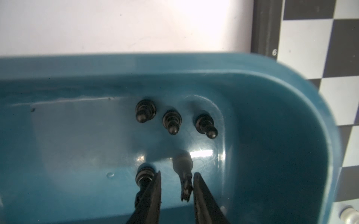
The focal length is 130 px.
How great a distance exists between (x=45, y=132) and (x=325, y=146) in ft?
0.550

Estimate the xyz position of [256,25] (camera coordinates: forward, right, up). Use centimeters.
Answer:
(8.1, 5.1, 5.0)

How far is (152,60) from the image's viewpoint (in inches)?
1.42

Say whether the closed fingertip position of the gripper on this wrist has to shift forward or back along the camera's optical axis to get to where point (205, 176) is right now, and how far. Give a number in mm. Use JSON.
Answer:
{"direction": "forward", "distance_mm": 22}

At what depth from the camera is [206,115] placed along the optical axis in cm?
10.3

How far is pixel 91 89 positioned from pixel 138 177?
7.6cm

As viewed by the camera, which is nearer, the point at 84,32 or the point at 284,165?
the point at 284,165

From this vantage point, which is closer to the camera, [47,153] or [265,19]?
[265,19]

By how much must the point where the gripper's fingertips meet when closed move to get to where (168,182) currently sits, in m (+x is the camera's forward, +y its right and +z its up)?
(0.022, -0.008, -0.012)

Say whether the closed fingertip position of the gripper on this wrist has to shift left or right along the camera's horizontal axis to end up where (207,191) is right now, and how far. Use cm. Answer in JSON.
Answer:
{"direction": "right", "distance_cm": 1.8}

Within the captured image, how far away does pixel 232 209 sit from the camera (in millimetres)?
114

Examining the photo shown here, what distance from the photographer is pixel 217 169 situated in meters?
0.115

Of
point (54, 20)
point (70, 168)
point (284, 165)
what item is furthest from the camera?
point (70, 168)

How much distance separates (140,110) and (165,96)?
2.4 centimetres

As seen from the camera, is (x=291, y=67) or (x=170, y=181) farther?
(x=170, y=181)

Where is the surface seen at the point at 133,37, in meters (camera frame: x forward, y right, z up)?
(0.093, -0.032, 0.049)

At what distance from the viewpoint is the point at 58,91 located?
8.8 cm

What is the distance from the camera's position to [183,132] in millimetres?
107

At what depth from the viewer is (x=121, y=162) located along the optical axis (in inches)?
4.31

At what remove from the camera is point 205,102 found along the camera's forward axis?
3.99 inches

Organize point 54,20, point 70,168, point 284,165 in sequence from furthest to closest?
1. point 70,168
2. point 54,20
3. point 284,165

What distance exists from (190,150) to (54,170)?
116 mm

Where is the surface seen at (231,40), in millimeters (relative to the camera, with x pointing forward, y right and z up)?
(98, 42, 50)

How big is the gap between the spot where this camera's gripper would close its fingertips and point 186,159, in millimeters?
20

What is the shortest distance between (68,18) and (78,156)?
98 mm

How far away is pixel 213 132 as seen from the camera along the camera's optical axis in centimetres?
8.6

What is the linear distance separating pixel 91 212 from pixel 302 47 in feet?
0.699
